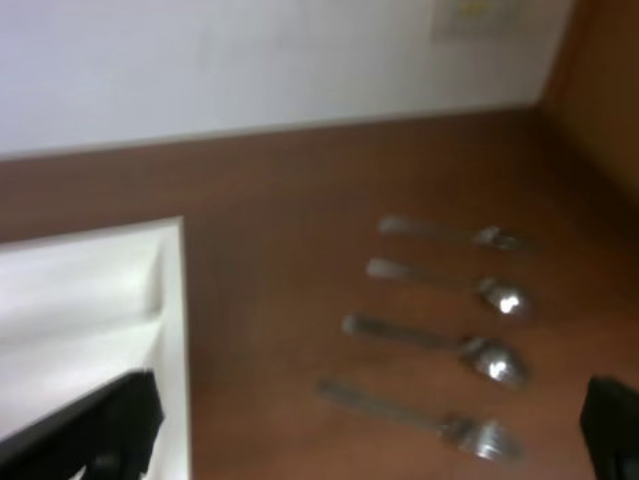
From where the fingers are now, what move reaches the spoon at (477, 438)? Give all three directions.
Right 9.5 centimeters; down 24.9 centimeters; forward 20.2 centimeters
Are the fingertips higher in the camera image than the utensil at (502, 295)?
No
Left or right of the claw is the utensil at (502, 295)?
Right
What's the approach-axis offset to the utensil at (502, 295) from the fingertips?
34.5 centimeters
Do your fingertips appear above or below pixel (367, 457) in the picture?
Above
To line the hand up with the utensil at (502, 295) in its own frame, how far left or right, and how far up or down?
Right 14.7 centimeters; down 19.6 centimeters
